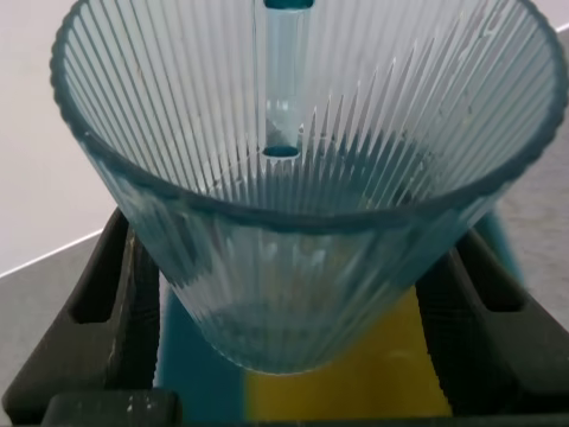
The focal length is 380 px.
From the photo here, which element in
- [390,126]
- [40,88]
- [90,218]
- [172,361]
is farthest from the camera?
[90,218]

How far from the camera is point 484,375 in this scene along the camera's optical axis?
0.256 feet

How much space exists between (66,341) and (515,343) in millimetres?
84

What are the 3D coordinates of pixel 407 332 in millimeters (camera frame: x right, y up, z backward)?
(83, -82, -270)

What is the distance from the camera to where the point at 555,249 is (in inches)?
10.43

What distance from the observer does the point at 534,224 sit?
0.911ft

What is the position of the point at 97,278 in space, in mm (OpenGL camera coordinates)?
(-42, -15, -83)

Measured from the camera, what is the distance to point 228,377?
10.83 inches

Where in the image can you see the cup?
(307,225)

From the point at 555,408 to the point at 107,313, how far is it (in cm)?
8.5

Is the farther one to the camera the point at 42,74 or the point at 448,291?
the point at 42,74

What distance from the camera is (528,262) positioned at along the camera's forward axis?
0.27 metres

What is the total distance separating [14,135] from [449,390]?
0.41 metres

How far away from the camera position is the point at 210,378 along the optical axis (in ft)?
0.87

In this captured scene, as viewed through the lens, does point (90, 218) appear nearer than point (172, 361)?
No

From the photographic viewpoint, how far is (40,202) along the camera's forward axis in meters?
0.42

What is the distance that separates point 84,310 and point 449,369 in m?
0.08

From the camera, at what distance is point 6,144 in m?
0.35
